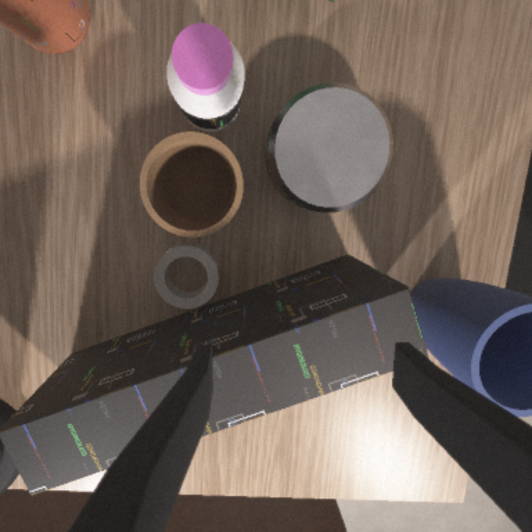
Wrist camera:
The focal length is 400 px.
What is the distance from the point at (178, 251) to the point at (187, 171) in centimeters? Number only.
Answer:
6
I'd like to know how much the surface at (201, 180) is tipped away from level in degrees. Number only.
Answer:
0
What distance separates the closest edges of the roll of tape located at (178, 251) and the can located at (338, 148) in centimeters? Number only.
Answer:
7
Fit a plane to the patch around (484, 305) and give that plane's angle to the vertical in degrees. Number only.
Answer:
1
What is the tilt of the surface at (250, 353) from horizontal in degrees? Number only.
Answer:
1
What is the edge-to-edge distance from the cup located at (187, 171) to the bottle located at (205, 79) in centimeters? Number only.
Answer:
1
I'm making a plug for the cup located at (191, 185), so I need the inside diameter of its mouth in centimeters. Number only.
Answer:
5
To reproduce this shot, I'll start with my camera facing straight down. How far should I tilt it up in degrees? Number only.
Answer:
12
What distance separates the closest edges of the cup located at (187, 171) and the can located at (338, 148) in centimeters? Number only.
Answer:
2
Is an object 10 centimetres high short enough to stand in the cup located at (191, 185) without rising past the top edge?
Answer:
No.
